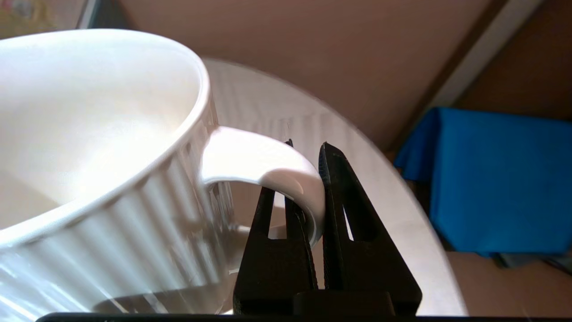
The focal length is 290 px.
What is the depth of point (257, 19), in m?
0.367
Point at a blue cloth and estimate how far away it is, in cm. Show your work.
Location: (500, 178)
Endpoints: (481, 255), (486, 112)
Size in the image = √((486 - 481)² + (255 - 112)²) = 143 px
Real size ≈ 25.2 cm
Depth = focal length · real size / size in the image = 290 · 25.2 / 143 = 51.1 cm
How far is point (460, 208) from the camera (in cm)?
47.3
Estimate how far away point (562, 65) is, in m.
0.454
